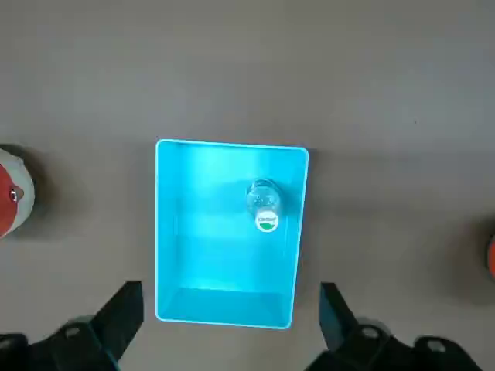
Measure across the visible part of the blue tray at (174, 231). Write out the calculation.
Actual size ~ 33.2 cm
Opposite edges: (221, 325), (233, 144)
Apparent size = sqrt((233 - 221)**2 + (325 - 144)**2) = 181 px
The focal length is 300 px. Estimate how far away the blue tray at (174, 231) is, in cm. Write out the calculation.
Depth = focal length * actual size / apparent size = 300 * 33.2 / 181 = 55.0 cm
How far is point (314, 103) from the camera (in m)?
0.552
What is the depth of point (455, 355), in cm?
8.5
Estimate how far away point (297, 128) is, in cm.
56.1
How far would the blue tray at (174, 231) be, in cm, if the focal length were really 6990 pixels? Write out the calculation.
Depth = focal length * actual size / apparent size = 6990 * 33.2 / 181 = 1282.1 cm
